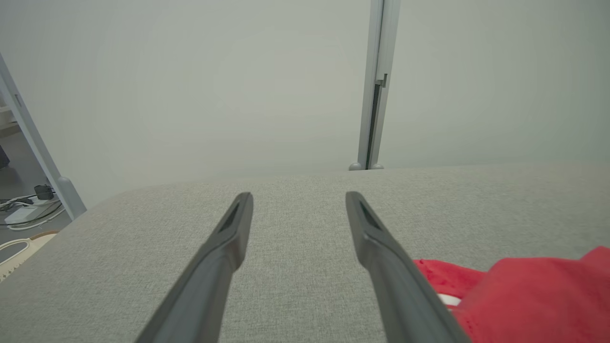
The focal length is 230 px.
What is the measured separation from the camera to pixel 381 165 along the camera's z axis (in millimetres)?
756

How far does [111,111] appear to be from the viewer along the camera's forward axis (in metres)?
0.66

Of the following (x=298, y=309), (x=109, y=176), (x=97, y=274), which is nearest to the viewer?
(x=298, y=309)

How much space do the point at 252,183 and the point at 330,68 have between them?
414 mm

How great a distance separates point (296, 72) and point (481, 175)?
1.632ft

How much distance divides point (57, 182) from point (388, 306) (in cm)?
109.7

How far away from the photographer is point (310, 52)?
23.96 inches

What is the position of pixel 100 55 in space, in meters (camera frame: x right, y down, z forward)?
(-0.550, -0.338, 0.585)

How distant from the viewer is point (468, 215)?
0.29 m

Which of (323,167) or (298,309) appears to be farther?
(323,167)

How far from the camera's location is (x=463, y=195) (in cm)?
33.5

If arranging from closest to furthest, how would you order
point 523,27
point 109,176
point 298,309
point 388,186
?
point 298,309
point 388,186
point 523,27
point 109,176

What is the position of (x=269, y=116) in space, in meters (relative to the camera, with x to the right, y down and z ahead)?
(-0.109, -0.195, 0.683)

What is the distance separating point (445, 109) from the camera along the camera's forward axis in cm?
67.5

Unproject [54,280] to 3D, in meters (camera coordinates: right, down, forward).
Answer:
(-0.270, 0.106, 0.231)

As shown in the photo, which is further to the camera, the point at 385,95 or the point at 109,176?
the point at 109,176

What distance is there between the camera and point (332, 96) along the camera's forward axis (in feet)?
2.18

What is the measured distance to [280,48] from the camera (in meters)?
0.60

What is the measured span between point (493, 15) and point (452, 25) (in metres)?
0.10

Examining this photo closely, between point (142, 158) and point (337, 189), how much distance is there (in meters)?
0.69

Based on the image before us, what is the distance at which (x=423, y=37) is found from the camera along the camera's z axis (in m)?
0.59

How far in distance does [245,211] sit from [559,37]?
94.9 centimetres

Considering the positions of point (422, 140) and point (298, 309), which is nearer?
point (298, 309)
